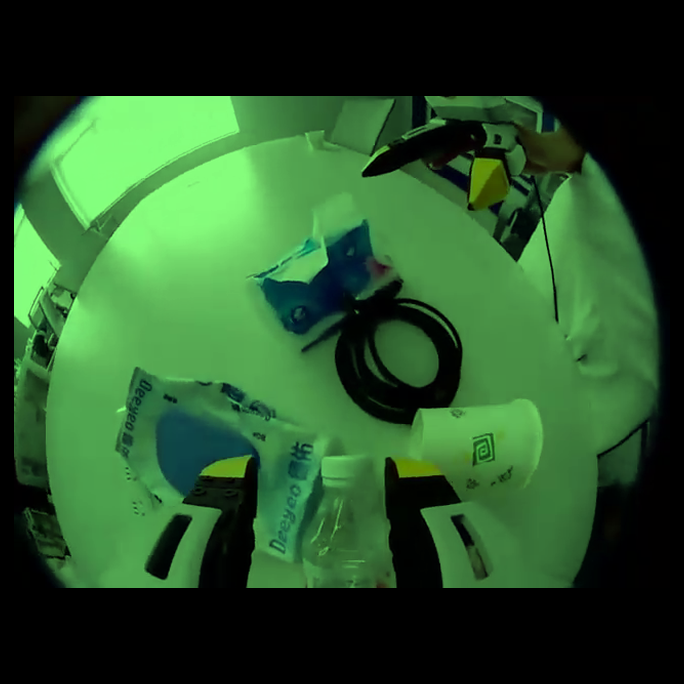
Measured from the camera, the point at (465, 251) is 0.226m away.
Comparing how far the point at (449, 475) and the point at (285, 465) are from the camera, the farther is the point at (285, 465).
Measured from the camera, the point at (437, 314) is 0.192m away.
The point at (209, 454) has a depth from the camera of 0.164m.
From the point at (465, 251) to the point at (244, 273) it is 0.293m.
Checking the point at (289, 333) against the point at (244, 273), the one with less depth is the point at (289, 333).
